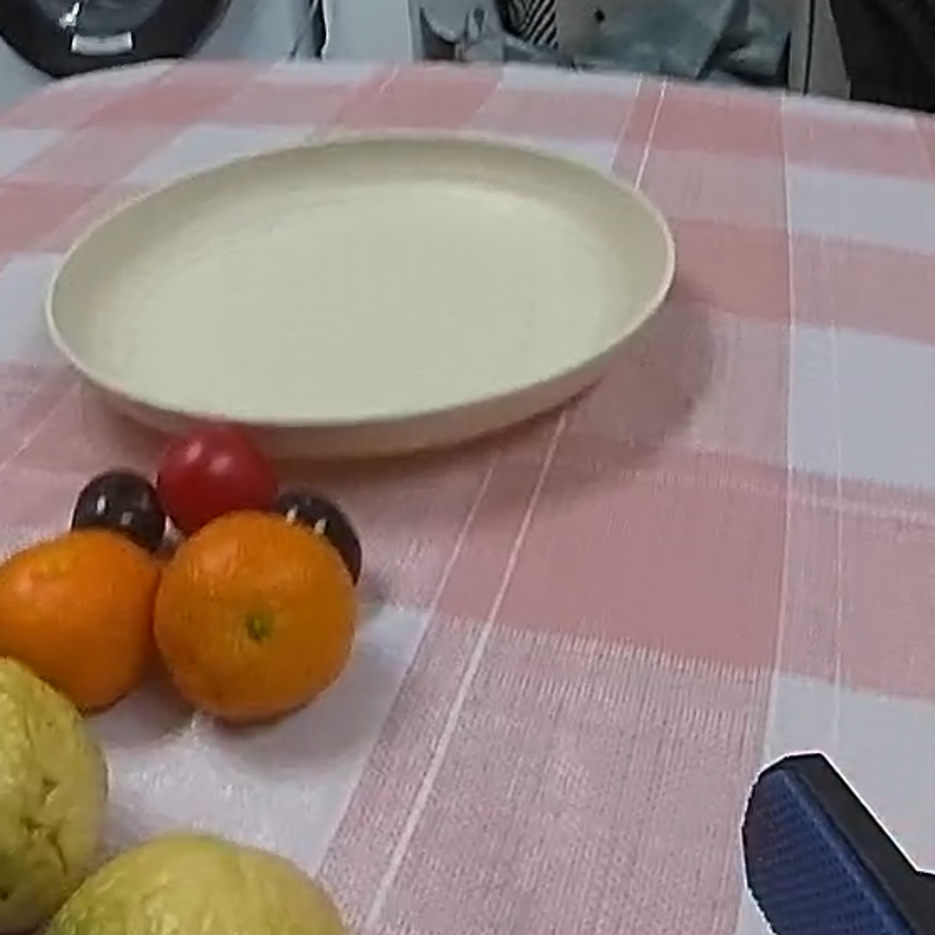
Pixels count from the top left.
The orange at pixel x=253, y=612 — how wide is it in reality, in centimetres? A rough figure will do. Around 4cm.
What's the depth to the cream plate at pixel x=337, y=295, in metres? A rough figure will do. Around 0.36m.
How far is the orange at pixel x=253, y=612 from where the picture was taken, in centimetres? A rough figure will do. Around 20cm.
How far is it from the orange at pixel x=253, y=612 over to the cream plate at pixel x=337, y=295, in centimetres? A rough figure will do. Around 19cm.
